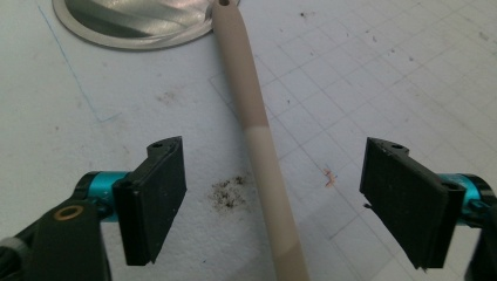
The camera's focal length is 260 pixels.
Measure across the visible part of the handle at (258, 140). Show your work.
Actual span ≈ 1.4 cm
Opposite edges: (246, 143), (271, 137)
Span in pixels = √((271 − 246)² + (143 − 137)²) = 26 px
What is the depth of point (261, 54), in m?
0.182
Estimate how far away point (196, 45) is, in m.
0.183
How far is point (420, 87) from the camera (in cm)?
17.5
